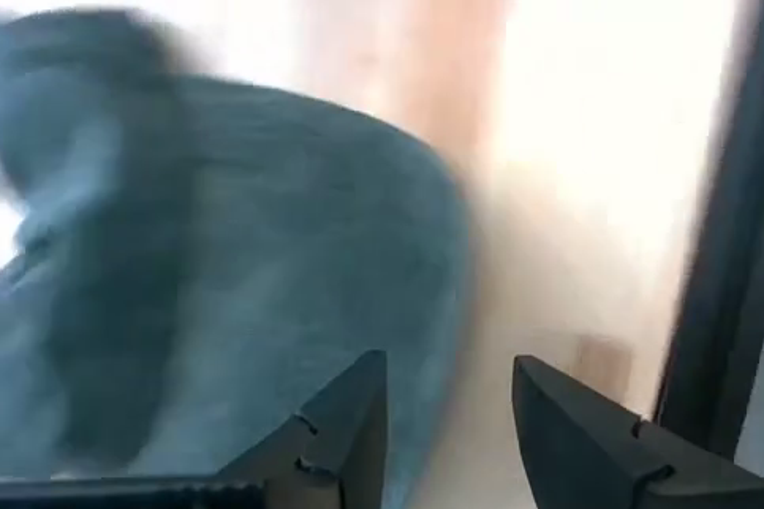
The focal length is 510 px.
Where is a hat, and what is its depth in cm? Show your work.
Position in the image: (200, 297)
Endpoints: (17, 238), (468, 311)
Size in the image = √((468 - 17)² + (311 - 238)²) = 457 px
Actual size ≈ 13.9 cm
Depth = focal length × actual size / size in the image = 510 × 13.9 / 457 = 15.5 cm
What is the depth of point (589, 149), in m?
0.155
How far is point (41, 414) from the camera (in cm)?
14.9
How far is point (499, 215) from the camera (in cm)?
16.5
